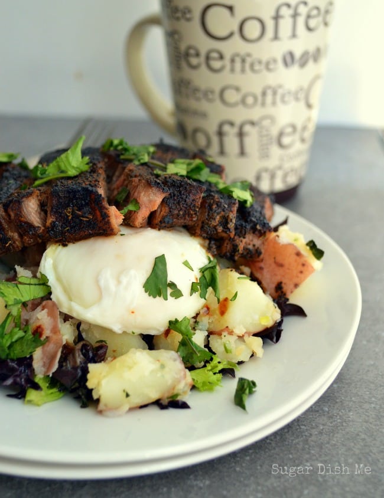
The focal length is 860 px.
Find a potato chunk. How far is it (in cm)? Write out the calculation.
Position in the image: (137, 380)
Opposite edges: (89, 388), (188, 372)
Size in the image = √((188 − 89)² + (388 − 372)²) = 100 px
Physical size ≈ 3.7 cm
Depth = focal length × physical size ÷ size in the image = 860 × 3.7 ÷ 100 = 31.8 cm
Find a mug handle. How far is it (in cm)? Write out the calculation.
Position in the image: (143, 77)
Opposite edges: (134, 24), (170, 134)
Size in the image = √((170 − 134)² + (134 − 24)²) = 116 px
Physical size ≈ 7.4 cm
Depth = focal length × physical size ÷ size in the image = 860 × 7.4 ÷ 116 = 54.9 cm
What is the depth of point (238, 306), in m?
0.352
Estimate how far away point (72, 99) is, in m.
0.691
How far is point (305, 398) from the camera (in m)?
0.315
